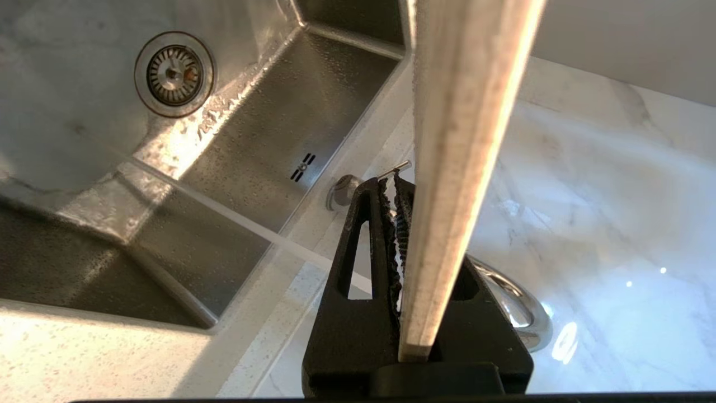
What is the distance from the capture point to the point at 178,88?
1.679 feet

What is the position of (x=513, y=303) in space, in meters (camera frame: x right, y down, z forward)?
(0.178, 0.117, 0.408)

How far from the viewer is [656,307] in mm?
465

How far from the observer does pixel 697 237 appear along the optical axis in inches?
19.30

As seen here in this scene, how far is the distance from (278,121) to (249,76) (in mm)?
99

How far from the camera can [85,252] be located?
0.484m

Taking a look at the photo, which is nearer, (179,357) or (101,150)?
(179,357)

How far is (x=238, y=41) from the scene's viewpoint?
0.557 meters

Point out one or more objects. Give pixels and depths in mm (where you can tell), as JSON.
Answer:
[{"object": "stainless steel sink", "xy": [235, 151], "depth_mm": 572}, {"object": "board", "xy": [453, 168]}]

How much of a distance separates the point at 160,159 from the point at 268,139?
0.523 ft

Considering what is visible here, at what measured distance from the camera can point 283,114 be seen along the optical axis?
1.919ft

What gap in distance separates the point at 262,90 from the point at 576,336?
1.952ft

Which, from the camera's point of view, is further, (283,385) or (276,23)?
(276,23)

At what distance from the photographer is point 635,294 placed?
476mm

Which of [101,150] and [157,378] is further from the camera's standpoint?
[101,150]

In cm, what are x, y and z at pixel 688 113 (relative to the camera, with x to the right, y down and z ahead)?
(53.0, -13.9, 56.7)

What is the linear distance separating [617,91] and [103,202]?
2.692 feet

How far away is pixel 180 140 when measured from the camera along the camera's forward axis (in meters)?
0.545
